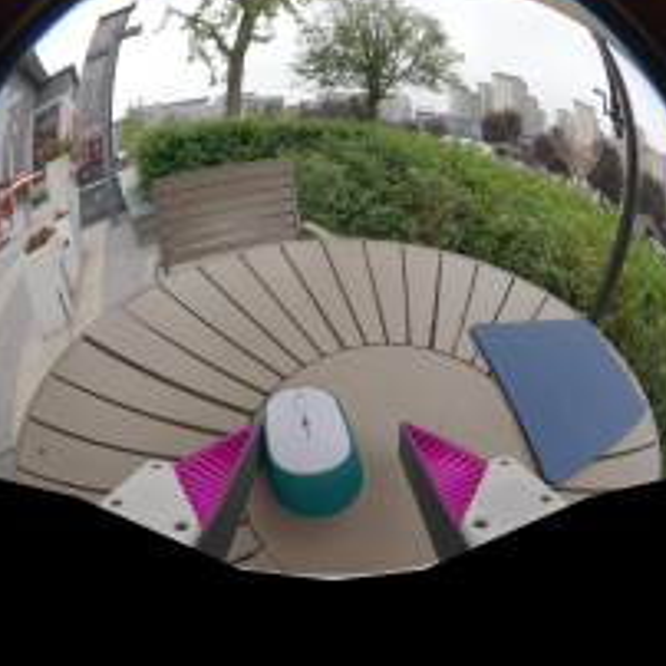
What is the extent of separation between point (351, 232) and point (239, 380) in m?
2.04

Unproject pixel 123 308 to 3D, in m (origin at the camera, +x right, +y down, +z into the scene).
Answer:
(-0.279, -0.029, 0.309)

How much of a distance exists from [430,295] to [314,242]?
0.730 feet

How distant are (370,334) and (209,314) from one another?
0.18 meters

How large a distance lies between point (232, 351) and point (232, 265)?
187mm

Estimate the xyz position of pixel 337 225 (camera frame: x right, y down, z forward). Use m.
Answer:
(0.038, -0.826, 2.124)

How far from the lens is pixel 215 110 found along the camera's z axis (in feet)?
10.98

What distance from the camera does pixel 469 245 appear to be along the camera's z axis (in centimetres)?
150.1

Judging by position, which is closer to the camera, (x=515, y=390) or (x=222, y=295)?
(x=515, y=390)

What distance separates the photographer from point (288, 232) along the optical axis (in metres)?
0.88

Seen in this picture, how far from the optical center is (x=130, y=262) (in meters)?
1.99

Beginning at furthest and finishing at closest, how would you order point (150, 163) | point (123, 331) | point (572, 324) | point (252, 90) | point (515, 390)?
point (252, 90)
point (150, 163)
point (572, 324)
point (123, 331)
point (515, 390)

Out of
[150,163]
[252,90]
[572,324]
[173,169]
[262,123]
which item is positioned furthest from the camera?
[252,90]

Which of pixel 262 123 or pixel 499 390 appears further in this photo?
pixel 262 123

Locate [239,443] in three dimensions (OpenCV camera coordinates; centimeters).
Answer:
(-4.7, 5.6, 13.4)

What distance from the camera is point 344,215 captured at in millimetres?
2077

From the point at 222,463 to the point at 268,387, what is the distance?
0.12 metres

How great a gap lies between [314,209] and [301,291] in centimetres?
202.6

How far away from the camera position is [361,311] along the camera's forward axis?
0.32 m

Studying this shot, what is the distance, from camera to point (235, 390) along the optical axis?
230 mm

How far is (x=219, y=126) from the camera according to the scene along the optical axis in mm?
2258

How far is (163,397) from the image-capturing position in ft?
0.71

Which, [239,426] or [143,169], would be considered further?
[143,169]
